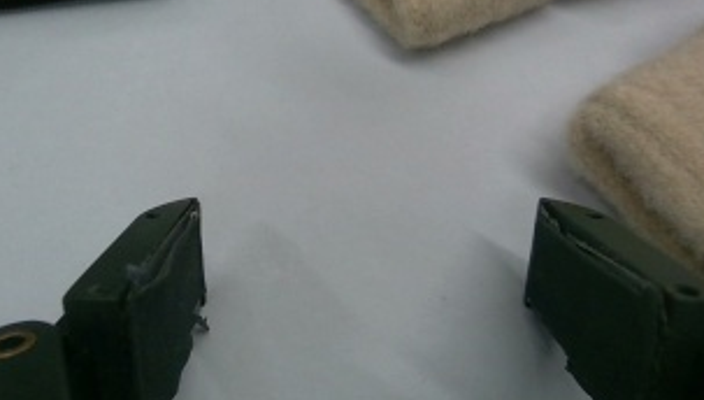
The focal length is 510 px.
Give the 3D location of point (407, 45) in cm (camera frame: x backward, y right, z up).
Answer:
(-13.7, 1.5, 4.1)

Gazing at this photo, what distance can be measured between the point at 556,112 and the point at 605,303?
7.3 cm

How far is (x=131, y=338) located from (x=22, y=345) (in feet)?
0.043

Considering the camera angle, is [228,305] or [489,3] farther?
[489,3]

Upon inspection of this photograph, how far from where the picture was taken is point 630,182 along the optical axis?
0.350ft

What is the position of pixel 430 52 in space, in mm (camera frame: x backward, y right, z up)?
(-142, 22, 41)

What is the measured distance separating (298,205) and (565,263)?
0.191ft

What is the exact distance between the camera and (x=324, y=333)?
3.99 inches

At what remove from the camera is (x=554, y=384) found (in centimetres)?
9.9

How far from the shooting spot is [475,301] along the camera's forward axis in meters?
0.106

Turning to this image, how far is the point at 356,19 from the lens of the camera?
0.148 m

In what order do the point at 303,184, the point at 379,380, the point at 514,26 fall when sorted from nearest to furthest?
the point at 379,380 < the point at 303,184 < the point at 514,26

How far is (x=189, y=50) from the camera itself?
0.459 feet

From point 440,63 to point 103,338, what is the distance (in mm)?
111

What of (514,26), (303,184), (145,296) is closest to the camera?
(145,296)

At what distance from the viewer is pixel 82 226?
112 millimetres

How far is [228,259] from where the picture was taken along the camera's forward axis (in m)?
0.109

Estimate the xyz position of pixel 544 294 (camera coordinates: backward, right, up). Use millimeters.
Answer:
(-87, 33, -16)

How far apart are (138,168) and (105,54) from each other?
42mm

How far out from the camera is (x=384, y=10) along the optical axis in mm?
141

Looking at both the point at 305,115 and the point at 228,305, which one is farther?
the point at 305,115

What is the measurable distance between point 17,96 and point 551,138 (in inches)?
5.52
